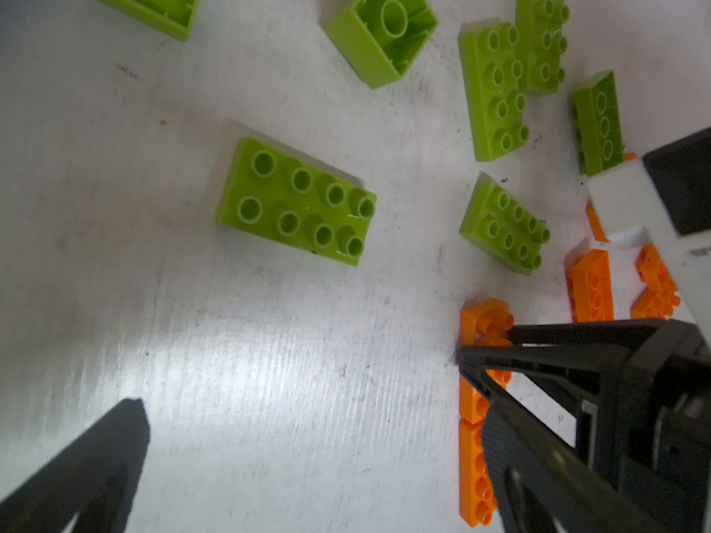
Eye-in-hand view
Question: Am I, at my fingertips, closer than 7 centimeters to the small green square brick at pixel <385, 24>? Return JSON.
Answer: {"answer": false}

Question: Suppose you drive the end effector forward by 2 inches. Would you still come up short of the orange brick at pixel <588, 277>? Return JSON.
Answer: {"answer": true}

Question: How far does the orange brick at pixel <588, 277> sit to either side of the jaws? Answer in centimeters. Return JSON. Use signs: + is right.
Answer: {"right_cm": 19.6}

